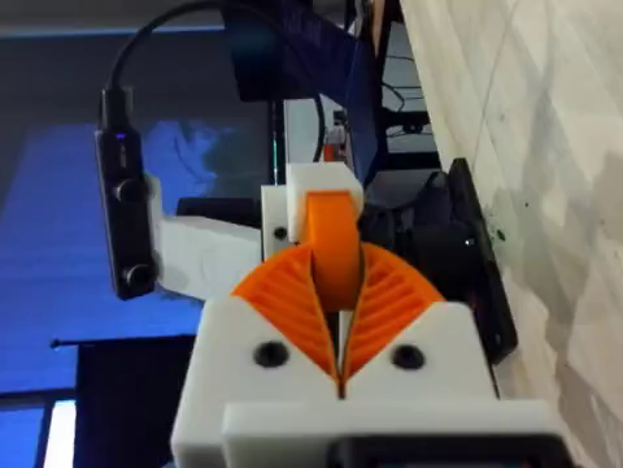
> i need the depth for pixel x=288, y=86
214.3 centimeters or so.
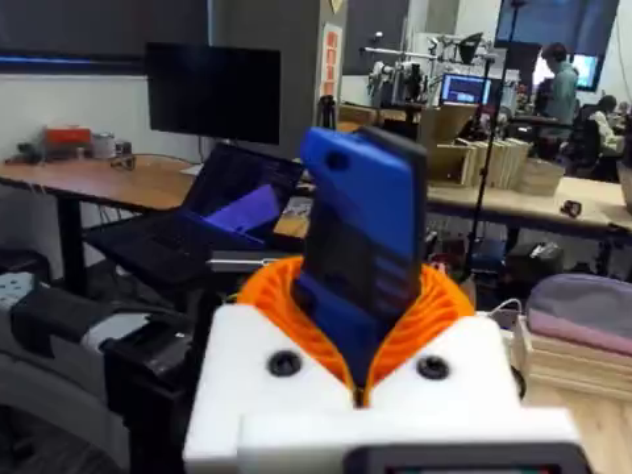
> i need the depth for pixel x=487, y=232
318.4 centimeters or so.
